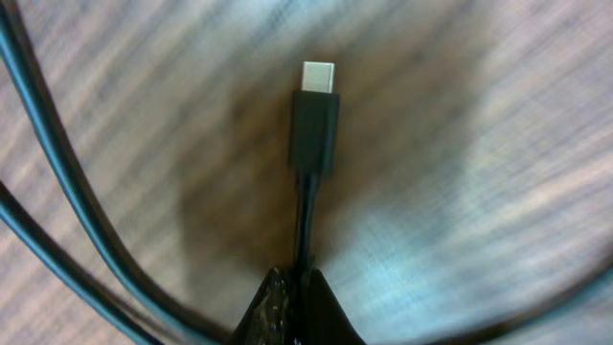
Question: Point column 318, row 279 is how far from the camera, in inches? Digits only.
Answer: 3.3

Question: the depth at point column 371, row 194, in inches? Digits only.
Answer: 3.6

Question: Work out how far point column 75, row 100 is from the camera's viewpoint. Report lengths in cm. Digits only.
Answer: 8.8

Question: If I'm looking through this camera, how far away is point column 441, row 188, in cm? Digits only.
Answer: 9.0

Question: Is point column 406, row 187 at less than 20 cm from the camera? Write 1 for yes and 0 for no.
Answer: 1

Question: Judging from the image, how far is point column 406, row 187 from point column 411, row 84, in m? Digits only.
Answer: 0.029

